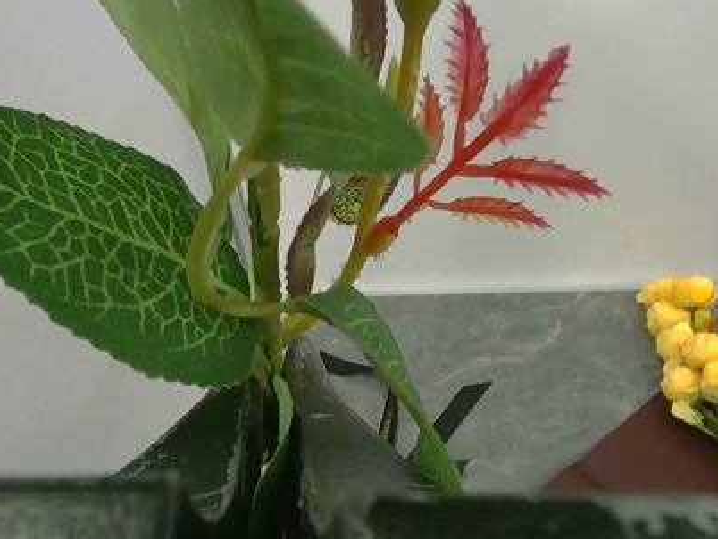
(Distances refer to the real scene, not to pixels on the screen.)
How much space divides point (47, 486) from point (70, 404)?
0.543 m

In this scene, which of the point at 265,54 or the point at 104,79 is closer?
the point at 265,54

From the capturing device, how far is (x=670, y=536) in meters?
0.033

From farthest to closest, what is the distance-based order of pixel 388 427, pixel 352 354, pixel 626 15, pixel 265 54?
pixel 352 354
pixel 388 427
pixel 626 15
pixel 265 54

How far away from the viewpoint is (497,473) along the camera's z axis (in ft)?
2.473

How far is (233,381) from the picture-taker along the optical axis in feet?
0.354

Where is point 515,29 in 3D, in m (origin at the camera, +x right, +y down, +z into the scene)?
(0.163, -0.253, 0.750)

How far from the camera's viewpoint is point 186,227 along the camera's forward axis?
110 mm

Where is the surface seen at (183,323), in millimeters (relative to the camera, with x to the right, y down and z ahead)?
(-27, 8, 104)

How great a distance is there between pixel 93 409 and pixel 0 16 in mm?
310

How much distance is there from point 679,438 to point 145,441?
1.781 ft

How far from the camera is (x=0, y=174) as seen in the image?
9.3cm

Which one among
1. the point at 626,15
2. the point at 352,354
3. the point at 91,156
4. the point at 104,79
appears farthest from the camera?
the point at 352,354

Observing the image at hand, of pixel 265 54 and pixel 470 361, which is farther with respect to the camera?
pixel 470 361

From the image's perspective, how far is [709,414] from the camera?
2.452ft

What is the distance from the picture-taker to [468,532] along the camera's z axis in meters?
0.033

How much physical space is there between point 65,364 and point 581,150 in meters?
0.616

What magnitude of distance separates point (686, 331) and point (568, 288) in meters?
0.179

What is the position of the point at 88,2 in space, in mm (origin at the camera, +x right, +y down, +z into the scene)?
(-232, -229, 573)

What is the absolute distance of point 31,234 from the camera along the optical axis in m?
0.093

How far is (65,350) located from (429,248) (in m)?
0.540

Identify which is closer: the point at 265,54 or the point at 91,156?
the point at 265,54

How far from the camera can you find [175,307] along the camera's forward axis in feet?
0.342
